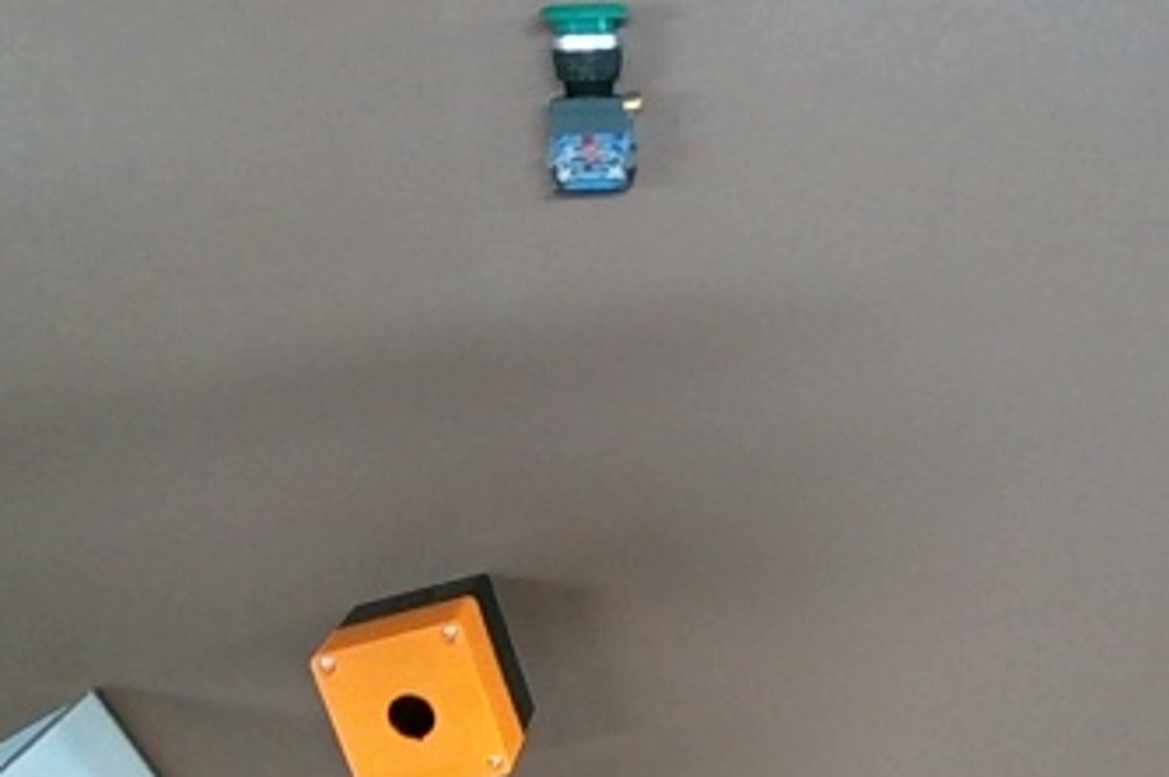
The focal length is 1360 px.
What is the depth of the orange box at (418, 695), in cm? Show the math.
Actual size ≈ 8.6 cm
Opposite edges: (333, 724), (516, 663)
Apparent size = √((516 − 333)² + (724 − 663)²) = 193 px
Depth = focal length × actual size ÷ apparent size = 1360 × 8.6 ÷ 193 = 60.6 cm
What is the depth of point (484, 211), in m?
0.611
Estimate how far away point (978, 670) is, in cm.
66.5
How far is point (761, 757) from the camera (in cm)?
67.9
